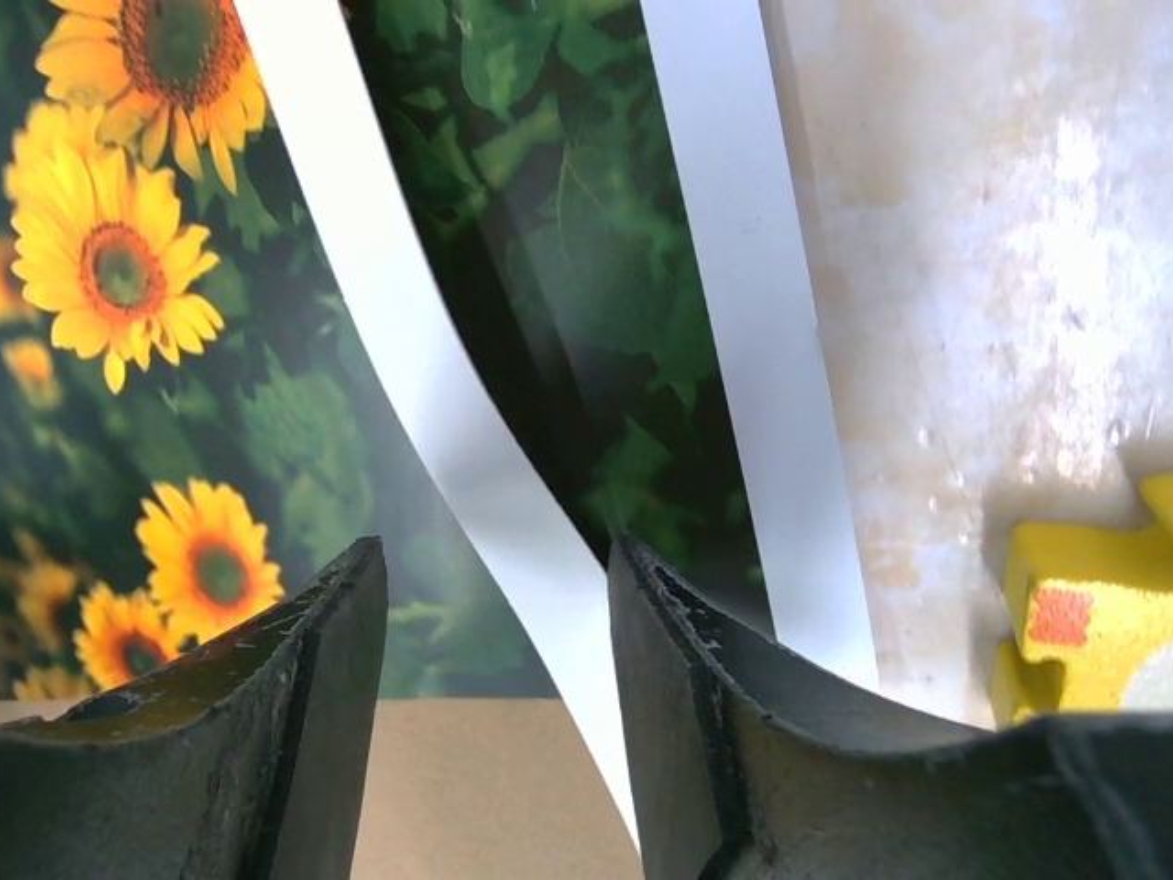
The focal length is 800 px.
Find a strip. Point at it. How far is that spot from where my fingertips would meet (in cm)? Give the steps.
Where the fingertips would meet: at (496, 555), depth: about 14.9 cm
Strip: at (708, 37), depth: about 11.4 cm
Forward = object depth - fingertip depth = 11.4 - 14.9 = -3.5 cm
Right of the fingertips: about 3.1 cm
Down from the fingertips: about -7.9 cm
Straight-line distance = sqrt(forward^2 + right^2 + down^2) = sqrt((-3.5)^2 + 3.1^2 + (-7.9)^2) = 9.2 cm
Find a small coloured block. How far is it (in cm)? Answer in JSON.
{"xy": [1150, 609], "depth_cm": 10.0}
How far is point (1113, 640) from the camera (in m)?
0.10
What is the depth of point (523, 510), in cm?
15.5
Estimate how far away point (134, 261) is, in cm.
17.2
